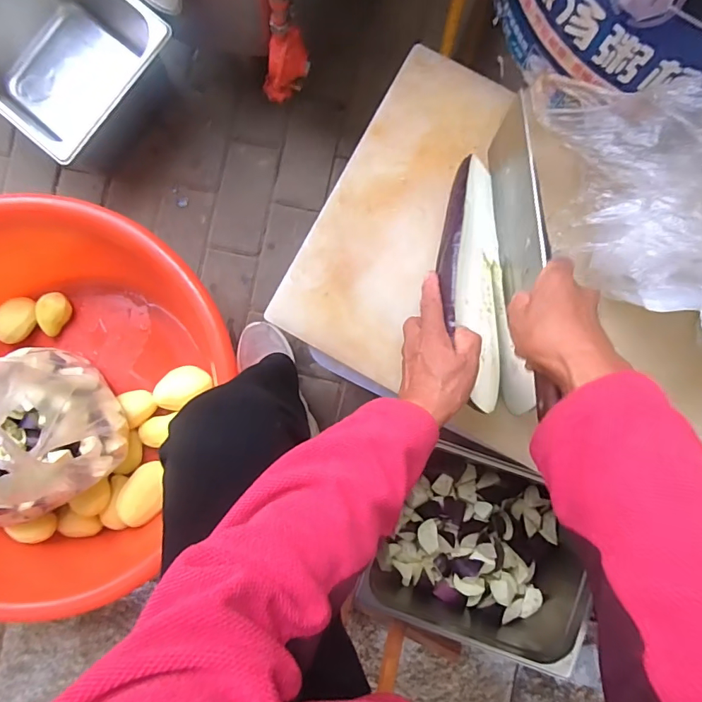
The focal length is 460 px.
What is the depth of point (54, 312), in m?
0.814
